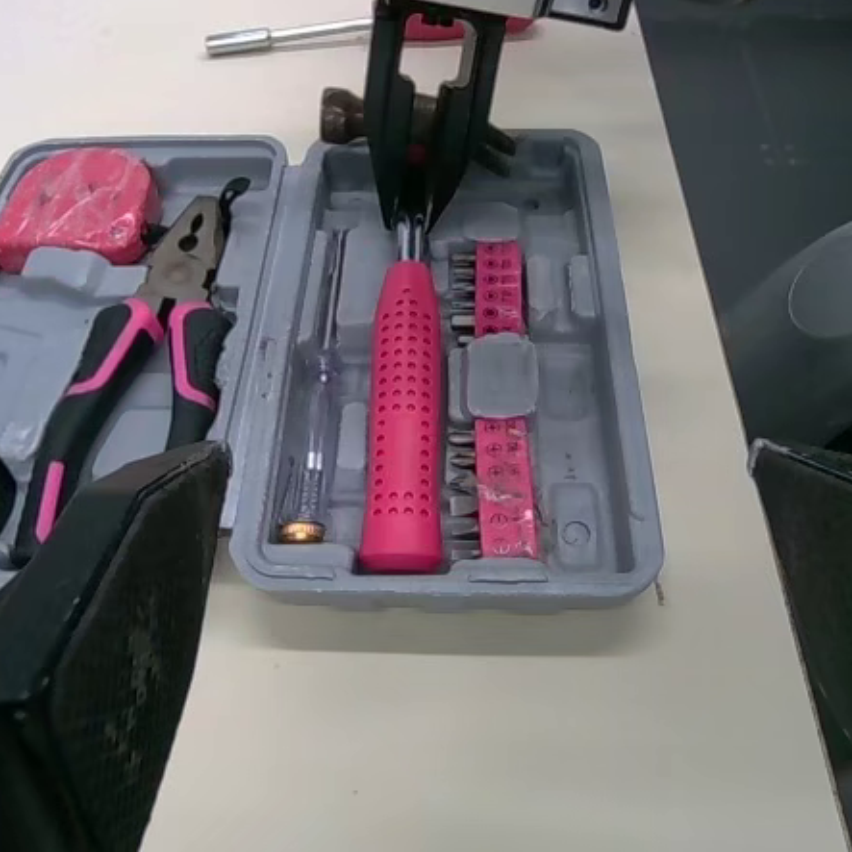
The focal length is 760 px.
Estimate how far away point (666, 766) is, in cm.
19.2
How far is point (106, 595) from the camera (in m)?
0.063
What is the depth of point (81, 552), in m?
0.067
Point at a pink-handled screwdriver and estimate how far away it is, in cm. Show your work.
Position in the image: (400, 420)
Edge pixels: (370, 416), (441, 416)
Apparent size = 441 - 370 = 71 px
Real size ≈ 2.2 cm
Depth = focal length × real size / apparent size = 760 × 2.2 / 71 = 23.5 cm
